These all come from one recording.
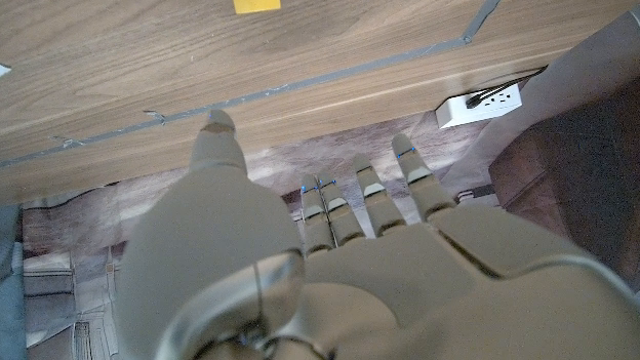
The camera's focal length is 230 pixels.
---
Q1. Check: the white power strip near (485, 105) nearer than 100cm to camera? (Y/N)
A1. Y.

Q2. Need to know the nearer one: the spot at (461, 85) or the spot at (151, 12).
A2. The spot at (151, 12).

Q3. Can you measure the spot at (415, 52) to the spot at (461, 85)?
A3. Approximately 20.0cm.

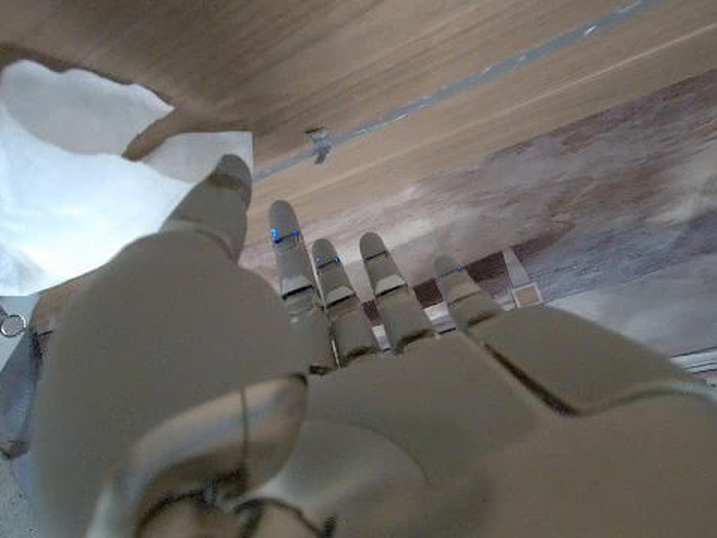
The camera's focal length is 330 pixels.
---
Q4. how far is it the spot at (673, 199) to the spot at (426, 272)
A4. Approximately 27.3cm.

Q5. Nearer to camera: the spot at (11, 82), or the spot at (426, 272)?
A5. The spot at (11, 82).

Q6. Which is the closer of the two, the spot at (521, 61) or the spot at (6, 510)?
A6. The spot at (521, 61).

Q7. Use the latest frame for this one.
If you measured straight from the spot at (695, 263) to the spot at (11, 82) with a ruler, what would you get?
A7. Approximately 58.1cm.

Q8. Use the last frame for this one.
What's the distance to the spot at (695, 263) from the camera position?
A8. Approximately 42.9cm.

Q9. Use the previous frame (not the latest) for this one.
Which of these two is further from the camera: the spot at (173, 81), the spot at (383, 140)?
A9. The spot at (383, 140).

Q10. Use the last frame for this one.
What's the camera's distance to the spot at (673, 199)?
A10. Approximately 44.1cm.

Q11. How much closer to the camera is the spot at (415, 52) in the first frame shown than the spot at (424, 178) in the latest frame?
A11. 17.8cm.

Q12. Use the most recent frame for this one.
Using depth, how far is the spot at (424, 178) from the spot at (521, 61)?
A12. Approximately 25.9cm.

